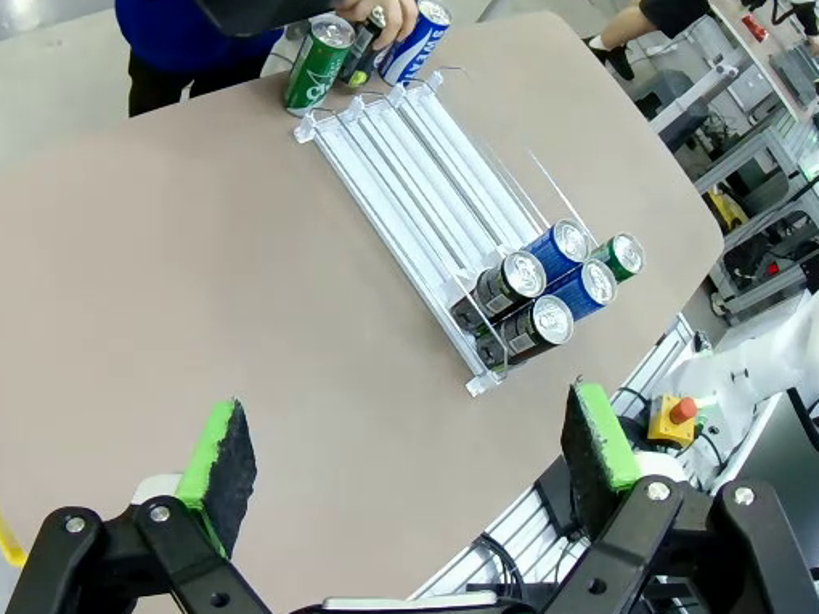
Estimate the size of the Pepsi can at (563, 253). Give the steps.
Actual size ≈ 5.0 cm
Edge pixels: (548, 230), (574, 269)
Size in the image = sqrt((574 - 548)^2 + (269 - 230)^2) = 47 px
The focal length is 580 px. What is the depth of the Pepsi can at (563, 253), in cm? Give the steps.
Depth = focal length * actual size / size in the image = 580 * 5.0 / 47 = 61.7 cm
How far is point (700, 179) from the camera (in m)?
2.04
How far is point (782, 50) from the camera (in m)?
1.72
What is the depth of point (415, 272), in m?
0.67
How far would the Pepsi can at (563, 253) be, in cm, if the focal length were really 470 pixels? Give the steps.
Depth = focal length * actual size / size in the image = 470 * 5.0 / 47 = 50.0 cm
